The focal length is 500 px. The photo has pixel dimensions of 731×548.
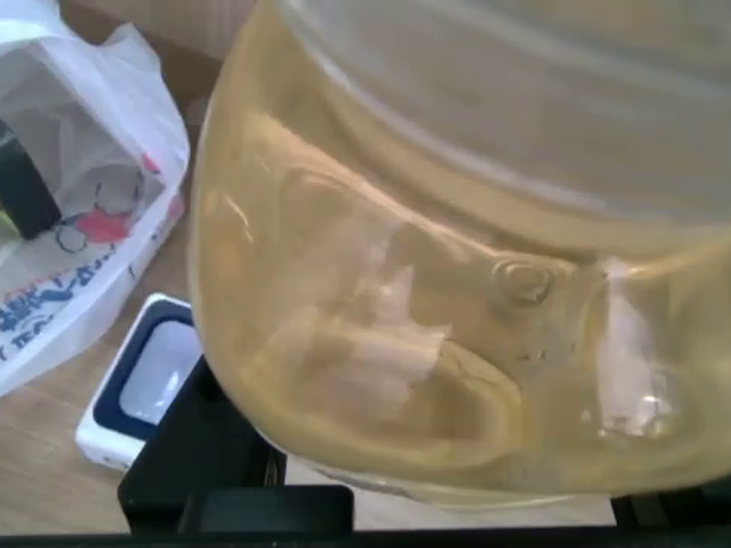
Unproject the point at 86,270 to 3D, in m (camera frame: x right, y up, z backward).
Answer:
(-0.227, 0.003, -0.411)

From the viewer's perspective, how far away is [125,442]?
310 mm

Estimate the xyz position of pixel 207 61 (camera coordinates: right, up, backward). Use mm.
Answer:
(-166, 225, -529)

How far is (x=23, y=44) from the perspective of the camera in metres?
0.32

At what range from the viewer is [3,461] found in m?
0.35

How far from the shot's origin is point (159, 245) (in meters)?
0.41

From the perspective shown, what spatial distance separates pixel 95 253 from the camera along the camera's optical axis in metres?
0.42

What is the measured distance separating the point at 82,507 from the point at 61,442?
0.05 metres

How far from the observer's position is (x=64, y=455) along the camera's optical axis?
14.06 inches

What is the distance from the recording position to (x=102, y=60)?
34.1cm

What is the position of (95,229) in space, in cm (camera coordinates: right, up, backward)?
(-22.9, 3.8, -42.8)

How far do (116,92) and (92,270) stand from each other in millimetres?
148

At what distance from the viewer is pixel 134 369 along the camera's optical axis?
1.084ft

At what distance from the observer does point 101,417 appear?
0.31 m
